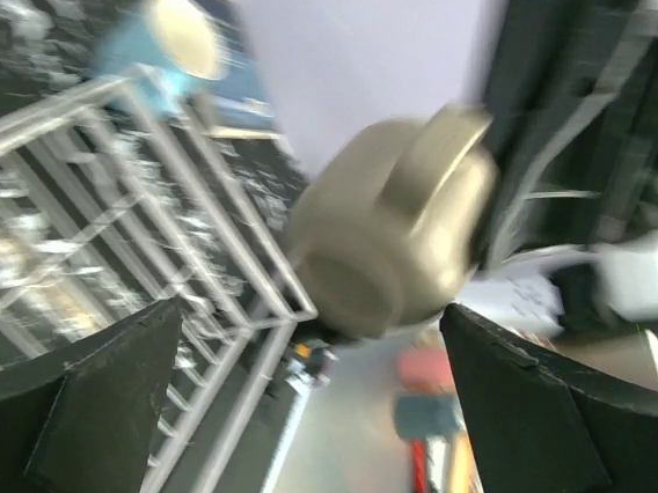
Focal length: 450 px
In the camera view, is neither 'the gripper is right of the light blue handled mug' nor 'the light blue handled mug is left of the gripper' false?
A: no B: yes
B
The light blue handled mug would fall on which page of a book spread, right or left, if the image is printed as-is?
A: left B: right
A
